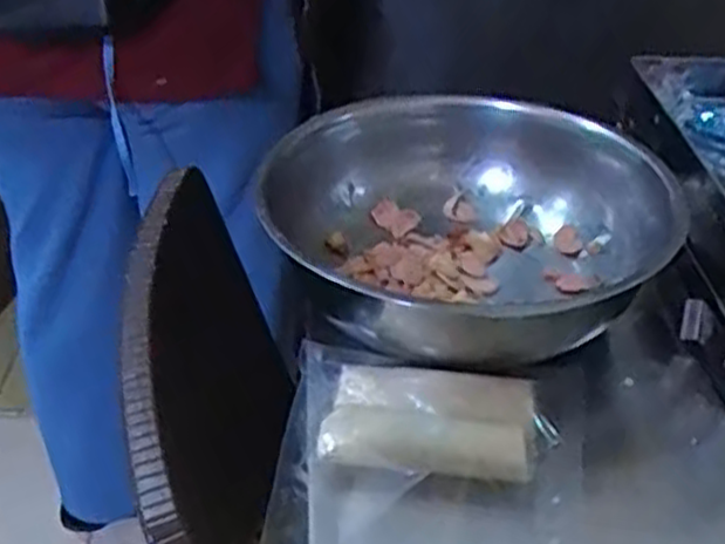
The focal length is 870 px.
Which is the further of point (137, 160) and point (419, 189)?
point (137, 160)

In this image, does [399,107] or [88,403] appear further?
[88,403]

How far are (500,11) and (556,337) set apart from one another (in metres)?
0.73

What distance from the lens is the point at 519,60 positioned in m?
1.15

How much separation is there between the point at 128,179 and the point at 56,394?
449 mm

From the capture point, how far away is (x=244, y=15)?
953 mm

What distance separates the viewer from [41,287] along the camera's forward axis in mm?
1073

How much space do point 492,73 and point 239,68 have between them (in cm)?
34.9

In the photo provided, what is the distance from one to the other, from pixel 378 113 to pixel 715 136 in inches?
10.23

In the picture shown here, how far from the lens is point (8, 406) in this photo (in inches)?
60.19

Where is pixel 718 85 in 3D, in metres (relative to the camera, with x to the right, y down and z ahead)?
(0.292, -0.153, 0.716)

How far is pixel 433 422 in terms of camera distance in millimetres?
449

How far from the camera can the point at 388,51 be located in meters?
1.13

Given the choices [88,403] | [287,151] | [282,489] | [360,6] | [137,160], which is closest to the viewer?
[282,489]

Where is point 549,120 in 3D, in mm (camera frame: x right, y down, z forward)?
(123, -100, 572)

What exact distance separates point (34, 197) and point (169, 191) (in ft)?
1.51

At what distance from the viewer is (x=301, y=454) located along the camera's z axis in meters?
0.44

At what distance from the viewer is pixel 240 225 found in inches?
37.87

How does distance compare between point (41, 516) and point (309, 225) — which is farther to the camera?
point (41, 516)

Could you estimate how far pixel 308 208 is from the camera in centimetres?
58.7

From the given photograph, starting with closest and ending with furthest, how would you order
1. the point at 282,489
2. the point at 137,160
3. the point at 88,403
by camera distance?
the point at 282,489
the point at 137,160
the point at 88,403

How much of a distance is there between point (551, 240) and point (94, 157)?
20.66 inches

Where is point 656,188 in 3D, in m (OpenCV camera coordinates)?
(0.180, -0.051, 0.534)
